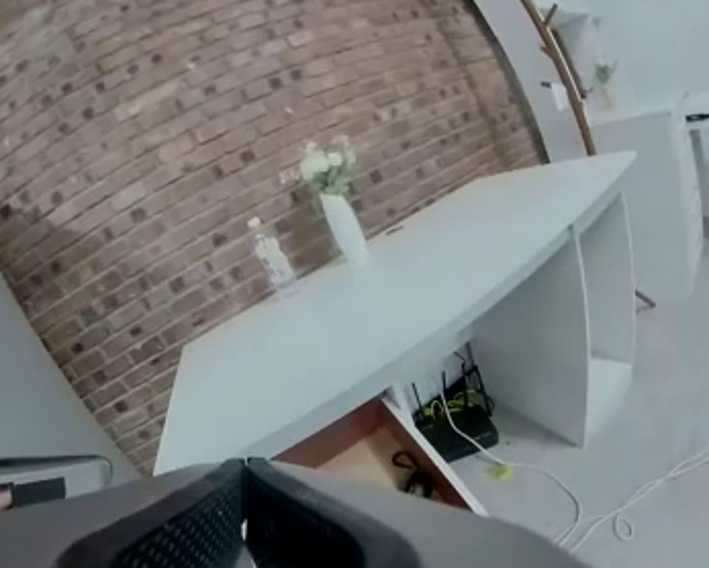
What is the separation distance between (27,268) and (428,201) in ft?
4.309

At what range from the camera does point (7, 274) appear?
503 mm

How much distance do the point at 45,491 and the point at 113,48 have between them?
109.4 cm

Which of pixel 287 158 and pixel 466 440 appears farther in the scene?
pixel 466 440

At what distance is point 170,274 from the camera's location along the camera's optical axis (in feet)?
2.450

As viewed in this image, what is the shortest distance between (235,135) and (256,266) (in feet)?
1.283

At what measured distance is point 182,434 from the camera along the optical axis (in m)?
0.356

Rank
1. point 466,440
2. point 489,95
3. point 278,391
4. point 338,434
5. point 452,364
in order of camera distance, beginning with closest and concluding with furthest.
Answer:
point 278,391 → point 338,434 → point 466,440 → point 452,364 → point 489,95

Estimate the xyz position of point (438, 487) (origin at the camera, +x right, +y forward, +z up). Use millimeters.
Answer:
(141, 422, -293)

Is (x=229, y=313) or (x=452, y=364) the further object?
(x=452, y=364)

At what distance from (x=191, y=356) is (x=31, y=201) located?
64.7 cm

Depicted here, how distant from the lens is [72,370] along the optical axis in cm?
61.5

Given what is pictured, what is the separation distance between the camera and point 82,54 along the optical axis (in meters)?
0.555

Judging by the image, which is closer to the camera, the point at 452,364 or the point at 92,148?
the point at 92,148

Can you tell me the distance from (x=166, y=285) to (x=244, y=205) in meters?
0.321

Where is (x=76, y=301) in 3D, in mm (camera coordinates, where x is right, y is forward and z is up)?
(-746, 616, -38)

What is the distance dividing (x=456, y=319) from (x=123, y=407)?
90.7cm

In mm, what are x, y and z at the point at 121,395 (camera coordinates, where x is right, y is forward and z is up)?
(-663, 693, -332)

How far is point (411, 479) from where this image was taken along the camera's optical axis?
0.441m

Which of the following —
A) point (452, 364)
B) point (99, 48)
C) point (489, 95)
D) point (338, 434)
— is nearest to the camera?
point (338, 434)

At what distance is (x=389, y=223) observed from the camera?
1.068 metres

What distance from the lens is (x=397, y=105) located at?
1059 mm

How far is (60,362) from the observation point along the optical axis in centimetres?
59.5
